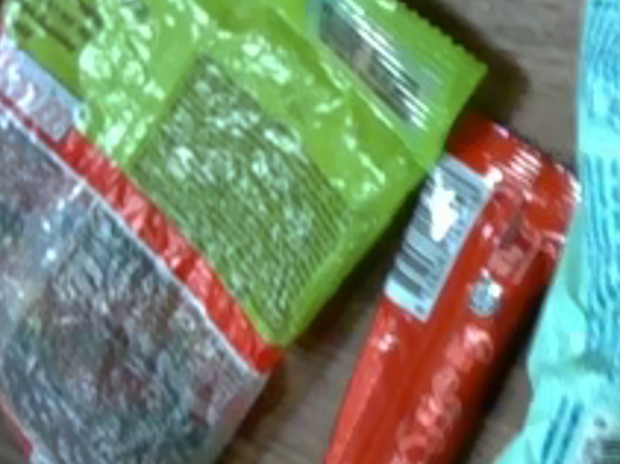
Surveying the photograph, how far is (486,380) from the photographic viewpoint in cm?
19.3

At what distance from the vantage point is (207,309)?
0.773ft

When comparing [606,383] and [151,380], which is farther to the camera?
[151,380]

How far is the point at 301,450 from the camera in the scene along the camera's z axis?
0.240 meters

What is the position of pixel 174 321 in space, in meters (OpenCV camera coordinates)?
(-0.030, 0.021, 0.241)

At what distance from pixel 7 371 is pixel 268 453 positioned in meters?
0.075

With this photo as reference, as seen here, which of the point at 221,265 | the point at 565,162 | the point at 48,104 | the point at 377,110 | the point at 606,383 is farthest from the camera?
the point at 48,104

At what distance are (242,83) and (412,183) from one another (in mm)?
52

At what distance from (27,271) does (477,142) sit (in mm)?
130

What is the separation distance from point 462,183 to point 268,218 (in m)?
0.052

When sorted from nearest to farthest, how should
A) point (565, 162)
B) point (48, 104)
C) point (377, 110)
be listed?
point (565, 162) < point (377, 110) < point (48, 104)

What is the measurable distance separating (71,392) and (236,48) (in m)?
0.097

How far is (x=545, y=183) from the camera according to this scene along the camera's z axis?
18.1cm

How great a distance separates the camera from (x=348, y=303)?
226 mm

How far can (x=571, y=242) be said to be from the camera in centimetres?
15.9

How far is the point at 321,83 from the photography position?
21.8 centimetres

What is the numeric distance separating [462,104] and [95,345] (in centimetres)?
11.7

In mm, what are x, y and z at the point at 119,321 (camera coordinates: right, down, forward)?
(-44, 22, 249)

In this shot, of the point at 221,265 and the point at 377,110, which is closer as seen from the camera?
the point at 377,110

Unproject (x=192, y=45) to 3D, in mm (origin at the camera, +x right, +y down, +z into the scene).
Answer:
(-26, -44, 236)

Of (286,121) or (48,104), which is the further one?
(48,104)

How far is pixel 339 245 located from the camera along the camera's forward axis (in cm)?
21.1

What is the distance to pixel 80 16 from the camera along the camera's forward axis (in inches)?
10.01
